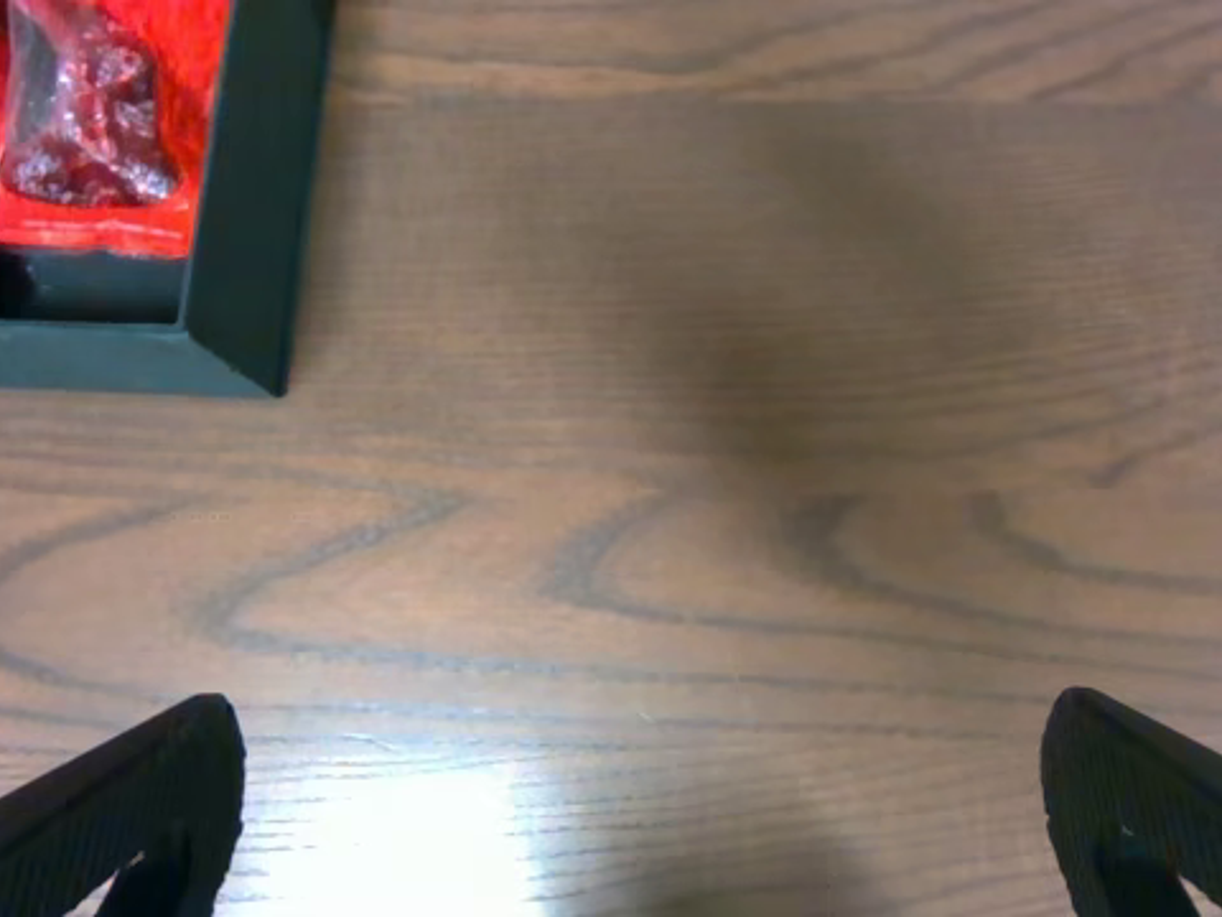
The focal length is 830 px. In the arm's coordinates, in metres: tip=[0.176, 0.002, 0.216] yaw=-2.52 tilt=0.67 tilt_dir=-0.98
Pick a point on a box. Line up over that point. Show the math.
Box: pixel (159, 347)
Spot straight below the gripper: (613, 686)
Offset right in the picture ≈ -0.152 m
Offset up in the picture ≈ 0.108 m
Picture right, in the arm's axes = (cos(yaw), sin(yaw)) = (cos(-2.52), sin(-2.52)) = (-0.813, -0.582)
Picture up, in the arm's axes = (-sin(yaw), cos(yaw)) = (0.582, -0.813)
Move = offset right * picture right + offset up * picture up = -0.152 * (-0.813, -0.582) + 0.108 * (0.582, -0.813) = (0.186, 0.001) m
Target = tip + move = (0.176, 0.002) + (0.186, 0.001) = (0.362, 0.003) m
Length of the move = sqrt(0.186^2 + 0.001^2) = 0.186 m
Lined up already (within 0.02 m)? 0.186 >= 0.02, so no
